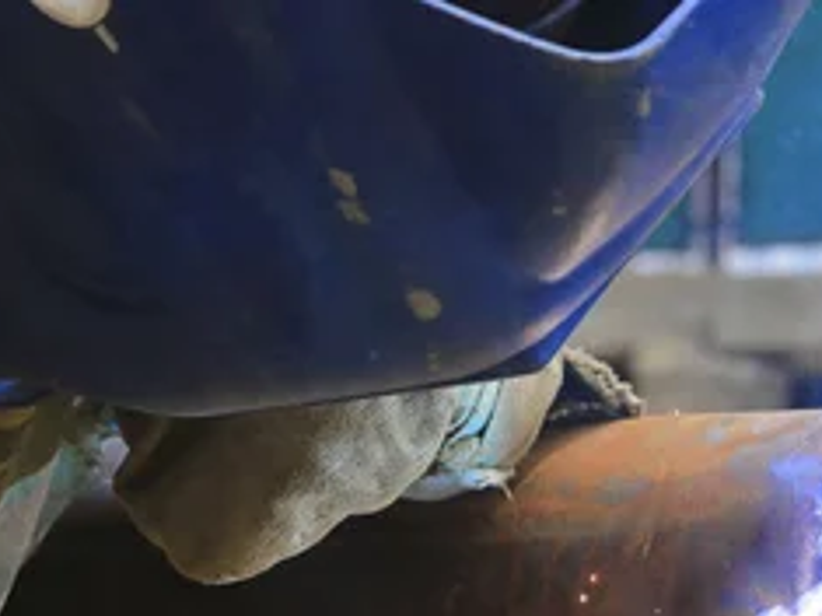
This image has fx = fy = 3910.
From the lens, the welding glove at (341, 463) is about 1561 millimeters away.
